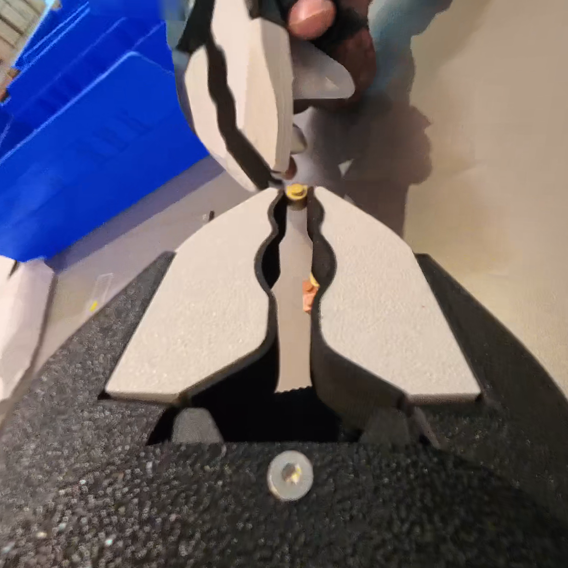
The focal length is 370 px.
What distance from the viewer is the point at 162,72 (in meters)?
0.231

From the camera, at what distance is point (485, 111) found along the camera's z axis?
0.182 metres

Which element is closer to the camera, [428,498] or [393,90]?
[428,498]

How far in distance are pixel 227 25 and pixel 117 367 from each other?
13.8cm

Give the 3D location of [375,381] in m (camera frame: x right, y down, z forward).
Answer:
(0.016, 0.016, 0.068)

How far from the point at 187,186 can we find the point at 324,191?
226mm

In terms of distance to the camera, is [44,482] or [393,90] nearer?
[44,482]

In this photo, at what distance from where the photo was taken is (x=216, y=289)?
0.281 feet

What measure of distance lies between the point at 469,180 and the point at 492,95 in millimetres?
55

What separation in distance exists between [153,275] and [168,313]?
0.045 ft

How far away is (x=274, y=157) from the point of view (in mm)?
131

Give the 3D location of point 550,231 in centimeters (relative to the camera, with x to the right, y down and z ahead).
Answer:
(11.1, -2.3, 14.9)

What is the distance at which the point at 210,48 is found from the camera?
15.8 centimetres

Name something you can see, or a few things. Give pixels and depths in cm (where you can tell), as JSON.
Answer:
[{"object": "desk", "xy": [548, 163], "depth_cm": 15.7}, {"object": "small yellow stud", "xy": [295, 193], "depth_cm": 12.6}, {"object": "brown brick assembly", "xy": [309, 293]}]

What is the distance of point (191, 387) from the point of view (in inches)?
2.68

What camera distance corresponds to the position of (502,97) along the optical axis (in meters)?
0.179

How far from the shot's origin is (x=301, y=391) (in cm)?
18.8

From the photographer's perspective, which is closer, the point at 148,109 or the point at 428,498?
the point at 428,498
